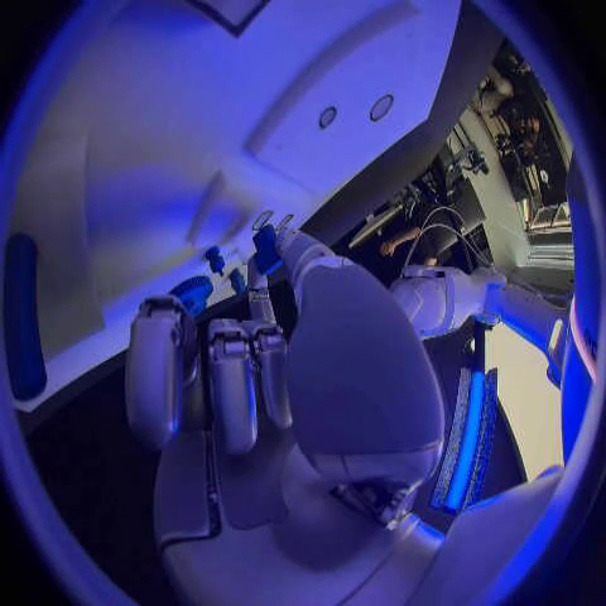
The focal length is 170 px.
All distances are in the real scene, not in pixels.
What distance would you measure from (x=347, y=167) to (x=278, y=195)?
8.2 centimetres

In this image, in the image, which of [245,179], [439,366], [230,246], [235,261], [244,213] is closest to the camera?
[245,179]

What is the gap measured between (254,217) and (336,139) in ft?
0.26

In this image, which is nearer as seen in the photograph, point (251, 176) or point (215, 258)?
point (251, 176)

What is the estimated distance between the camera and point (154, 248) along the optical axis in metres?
0.08

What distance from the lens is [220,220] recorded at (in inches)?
4.09

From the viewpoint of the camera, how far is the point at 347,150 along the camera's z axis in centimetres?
12.0

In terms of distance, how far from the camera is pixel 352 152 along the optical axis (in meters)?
0.13

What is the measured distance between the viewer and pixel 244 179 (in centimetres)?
8.9

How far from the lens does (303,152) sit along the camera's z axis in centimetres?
9.4

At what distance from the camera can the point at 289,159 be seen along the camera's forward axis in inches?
3.69

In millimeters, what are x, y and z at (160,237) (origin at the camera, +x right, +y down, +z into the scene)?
(-83, -32, 81)

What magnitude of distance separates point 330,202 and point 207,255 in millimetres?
171

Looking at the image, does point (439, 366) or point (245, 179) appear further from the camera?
point (439, 366)

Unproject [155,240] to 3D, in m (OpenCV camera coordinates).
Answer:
(-0.085, -0.030, 0.079)

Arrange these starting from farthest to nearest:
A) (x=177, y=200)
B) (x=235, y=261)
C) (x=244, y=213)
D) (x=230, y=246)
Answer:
(x=235, y=261), (x=230, y=246), (x=244, y=213), (x=177, y=200)

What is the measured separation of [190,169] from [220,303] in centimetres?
30.7

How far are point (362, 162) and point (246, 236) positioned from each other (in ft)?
0.46

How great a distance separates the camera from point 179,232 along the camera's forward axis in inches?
3.59

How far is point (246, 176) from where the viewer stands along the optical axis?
88 millimetres

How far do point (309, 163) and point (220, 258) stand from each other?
0.10 m

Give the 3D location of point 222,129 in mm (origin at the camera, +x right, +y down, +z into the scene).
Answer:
(-33, -62, 56)

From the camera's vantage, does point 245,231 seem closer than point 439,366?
Yes
